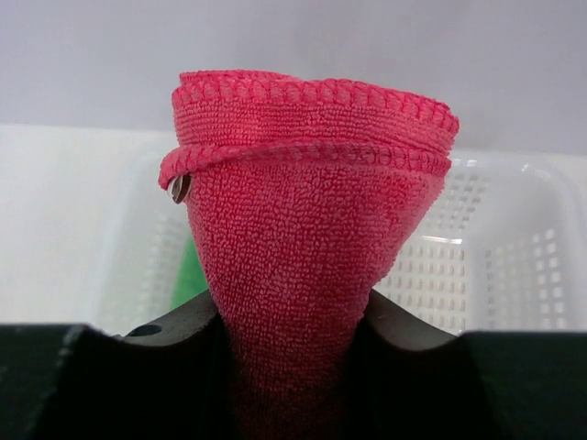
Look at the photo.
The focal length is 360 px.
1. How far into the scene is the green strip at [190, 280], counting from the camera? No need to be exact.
Estimated at 30 cm.
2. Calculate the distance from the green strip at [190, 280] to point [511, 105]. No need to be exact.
31 cm
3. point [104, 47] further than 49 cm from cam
No
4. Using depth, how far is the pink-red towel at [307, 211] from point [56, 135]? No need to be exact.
Straight line: 50 cm.
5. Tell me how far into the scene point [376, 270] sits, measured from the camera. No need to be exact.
It's roughly 9 cm from the lens.
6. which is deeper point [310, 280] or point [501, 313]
Point [501, 313], it's more distant.
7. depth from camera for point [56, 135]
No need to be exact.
Close to 45 cm.
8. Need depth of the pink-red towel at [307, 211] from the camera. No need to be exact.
I'd estimate 8 cm.
